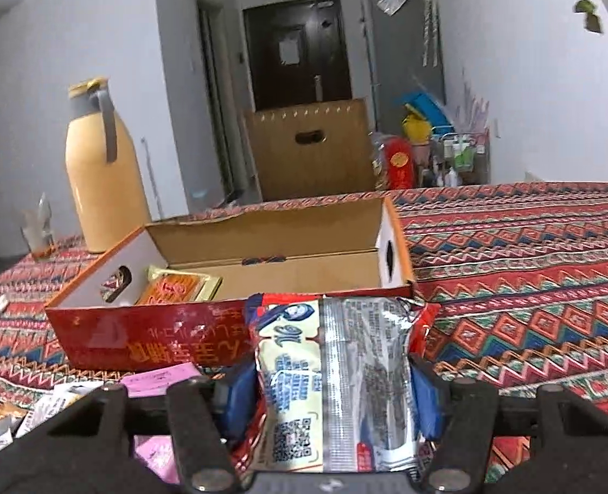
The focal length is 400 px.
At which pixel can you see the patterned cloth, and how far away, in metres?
(576, 309), 0.309 metres

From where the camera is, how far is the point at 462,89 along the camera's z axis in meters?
2.254

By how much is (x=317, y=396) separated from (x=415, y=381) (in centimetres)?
2.8

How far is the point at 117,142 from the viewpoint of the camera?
616mm

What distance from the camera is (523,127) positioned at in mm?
1403

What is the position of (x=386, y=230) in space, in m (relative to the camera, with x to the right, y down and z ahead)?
(0.088, -0.018, 0.426)

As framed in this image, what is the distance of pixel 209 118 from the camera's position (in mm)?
3416

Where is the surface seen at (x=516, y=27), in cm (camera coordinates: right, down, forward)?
(82.3, -89.5, 127.5)

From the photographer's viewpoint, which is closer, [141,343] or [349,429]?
[349,429]

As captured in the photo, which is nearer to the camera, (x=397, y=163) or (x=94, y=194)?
(x=94, y=194)

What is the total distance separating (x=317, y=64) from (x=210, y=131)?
6.035 ft

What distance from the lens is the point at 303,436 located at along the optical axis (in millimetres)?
101

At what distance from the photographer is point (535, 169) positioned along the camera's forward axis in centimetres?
134.3

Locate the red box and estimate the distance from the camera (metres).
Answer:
[142, 342], 0.311 metres

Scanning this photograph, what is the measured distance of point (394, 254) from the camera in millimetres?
360

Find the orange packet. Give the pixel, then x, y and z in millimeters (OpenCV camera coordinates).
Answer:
(174,290), at (-144, 48, 433)

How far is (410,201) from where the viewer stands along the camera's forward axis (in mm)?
665

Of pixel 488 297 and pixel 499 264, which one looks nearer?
pixel 488 297

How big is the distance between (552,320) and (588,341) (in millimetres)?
41

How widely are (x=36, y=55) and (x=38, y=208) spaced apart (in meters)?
2.934
